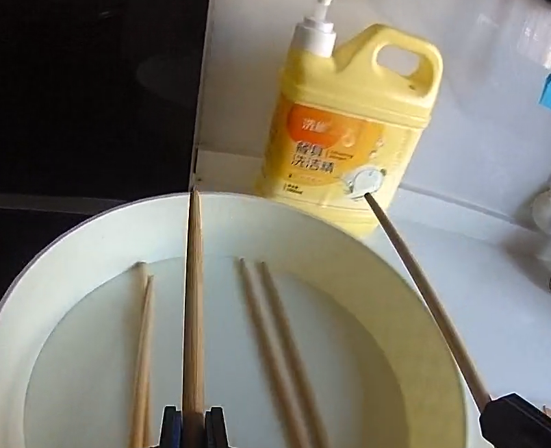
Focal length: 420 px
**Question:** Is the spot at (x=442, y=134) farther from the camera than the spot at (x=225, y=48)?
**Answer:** yes

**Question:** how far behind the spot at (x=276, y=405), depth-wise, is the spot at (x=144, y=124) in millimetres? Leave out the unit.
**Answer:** 94

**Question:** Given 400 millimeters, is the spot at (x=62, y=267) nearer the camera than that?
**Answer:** yes

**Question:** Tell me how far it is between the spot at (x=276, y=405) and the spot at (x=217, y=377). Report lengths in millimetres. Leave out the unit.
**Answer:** 43

